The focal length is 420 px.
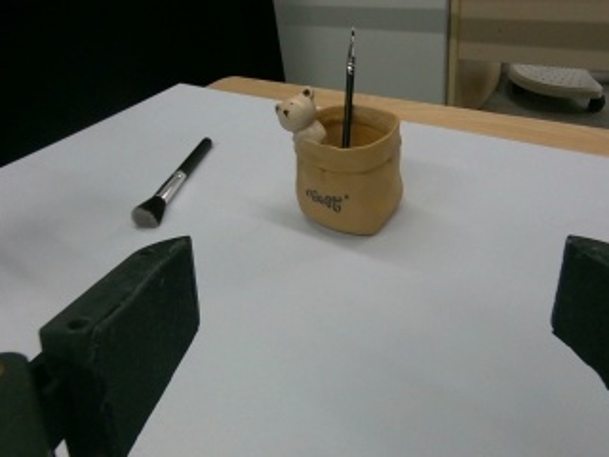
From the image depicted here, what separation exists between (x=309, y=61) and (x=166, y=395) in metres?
1.672

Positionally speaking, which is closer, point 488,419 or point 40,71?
point 488,419

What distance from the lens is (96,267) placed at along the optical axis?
341 mm

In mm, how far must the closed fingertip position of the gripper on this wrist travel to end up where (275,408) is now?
145

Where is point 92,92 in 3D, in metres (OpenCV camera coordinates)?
(-0.584, -0.377, 1.190)

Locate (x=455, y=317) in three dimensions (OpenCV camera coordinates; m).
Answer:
(0.092, 0.054, 0.243)

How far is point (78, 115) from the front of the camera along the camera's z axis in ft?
3.868

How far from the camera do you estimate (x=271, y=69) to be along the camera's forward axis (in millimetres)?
1705

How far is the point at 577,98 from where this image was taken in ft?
5.189

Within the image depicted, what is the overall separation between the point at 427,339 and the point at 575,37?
135.8 cm

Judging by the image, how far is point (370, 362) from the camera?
0.756ft

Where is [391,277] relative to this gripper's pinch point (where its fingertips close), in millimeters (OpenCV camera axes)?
(41, 27, 167)

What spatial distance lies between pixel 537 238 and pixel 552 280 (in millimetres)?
41

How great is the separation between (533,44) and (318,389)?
1.422 metres

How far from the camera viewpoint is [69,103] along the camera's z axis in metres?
1.151

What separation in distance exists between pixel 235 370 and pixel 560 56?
143.5 centimetres

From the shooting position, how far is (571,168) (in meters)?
0.337

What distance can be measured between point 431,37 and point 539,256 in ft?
4.362

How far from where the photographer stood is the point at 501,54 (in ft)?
4.341

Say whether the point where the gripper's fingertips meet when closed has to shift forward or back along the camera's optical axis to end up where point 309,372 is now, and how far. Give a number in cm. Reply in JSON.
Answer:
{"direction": "forward", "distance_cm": 12.2}

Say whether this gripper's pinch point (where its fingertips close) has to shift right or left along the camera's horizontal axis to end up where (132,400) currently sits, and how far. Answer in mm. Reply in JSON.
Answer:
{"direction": "left", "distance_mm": 46}

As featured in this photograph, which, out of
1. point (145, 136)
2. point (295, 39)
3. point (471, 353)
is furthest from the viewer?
point (295, 39)

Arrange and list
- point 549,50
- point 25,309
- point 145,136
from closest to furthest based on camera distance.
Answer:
point 25,309 → point 145,136 → point 549,50

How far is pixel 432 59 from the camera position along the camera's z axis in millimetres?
1420

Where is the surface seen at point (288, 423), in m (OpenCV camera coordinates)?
(-0.008, 0.100, 0.213)

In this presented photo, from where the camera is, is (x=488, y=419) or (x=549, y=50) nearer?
(x=488, y=419)
